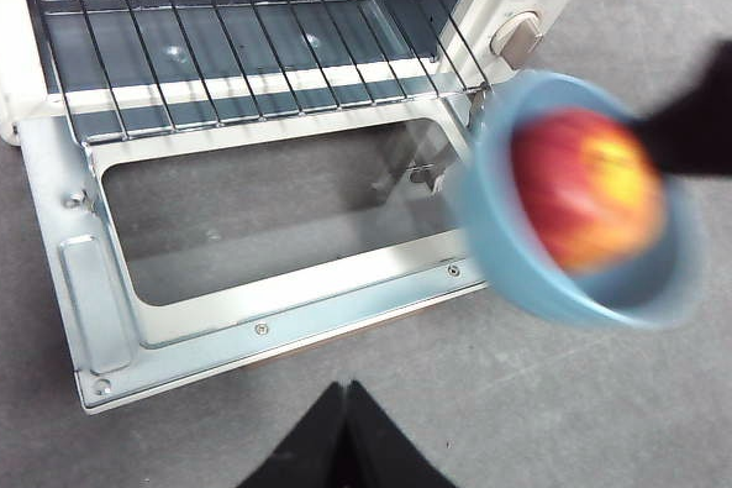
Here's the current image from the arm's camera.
the cream Toshiba oven left/right from fingers = 65 millimeters to the left.
the blue bowl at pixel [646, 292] sideways distance from gripper = 134 millimeters to the right.
up/down move to align with the apple (tool frame) = 20 millimeters up.
Fingers up or down in cam image for the cream Toshiba oven = Up.
the apple left/right of gripper = Right.
the blue bowl approach depth from the fingertips = 128 millimeters.
the cream Toshiba oven distance from lens = 340 millimeters.
